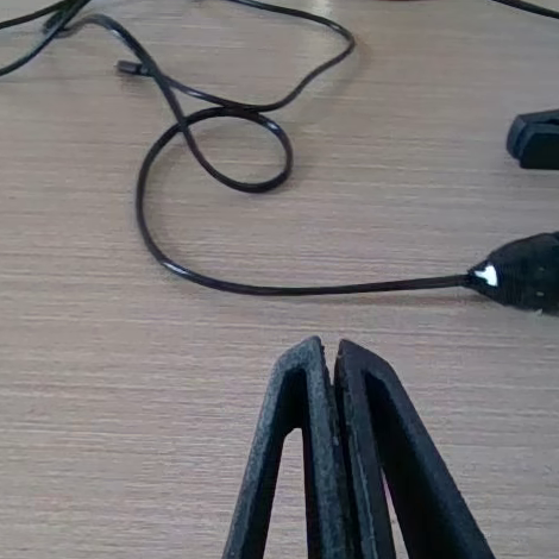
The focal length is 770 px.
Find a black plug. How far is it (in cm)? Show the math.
Pixel: (529, 274)
Opposite edges: (516, 307), (541, 234)
Span in the image = sqrt((541 - 516)^2 + (307 - 234)^2) = 77 px
Real span ≈ 3.5 cm
Distance = focal length * real span / span in the image = 770 * 3.5 / 77 = 35.0 cm
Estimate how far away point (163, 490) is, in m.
0.286
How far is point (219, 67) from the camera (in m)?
0.448
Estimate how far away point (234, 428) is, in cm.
30.0
